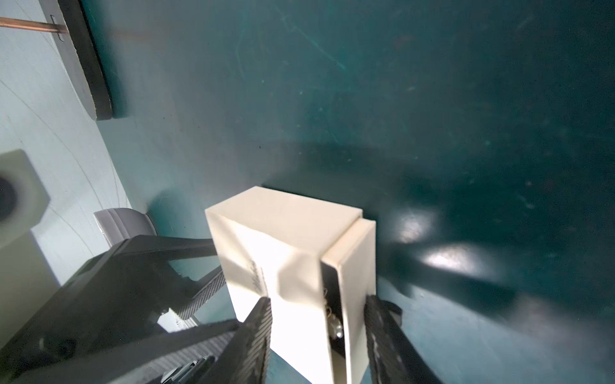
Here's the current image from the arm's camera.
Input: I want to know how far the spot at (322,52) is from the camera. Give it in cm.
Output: 9.2
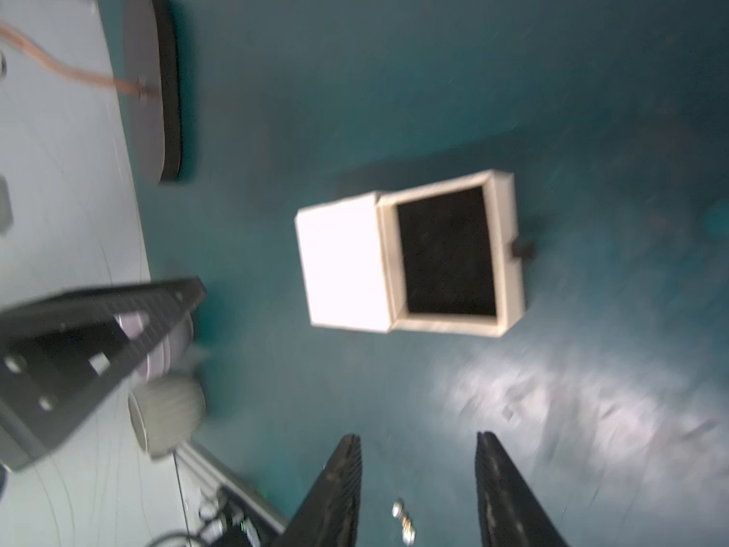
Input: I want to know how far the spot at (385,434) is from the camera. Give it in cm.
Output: 27.6
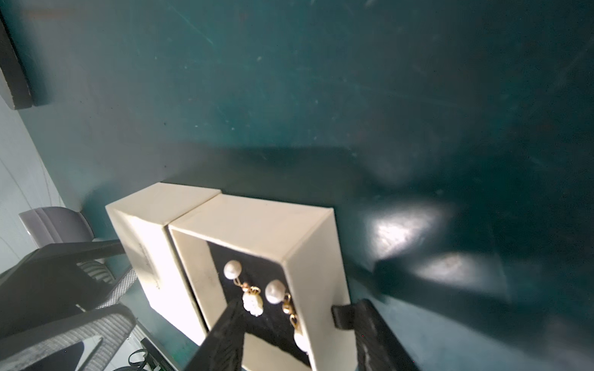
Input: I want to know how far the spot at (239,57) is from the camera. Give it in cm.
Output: 10.3
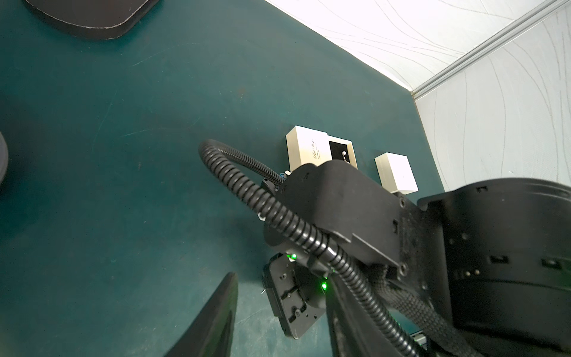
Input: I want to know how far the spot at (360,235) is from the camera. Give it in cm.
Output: 9.9
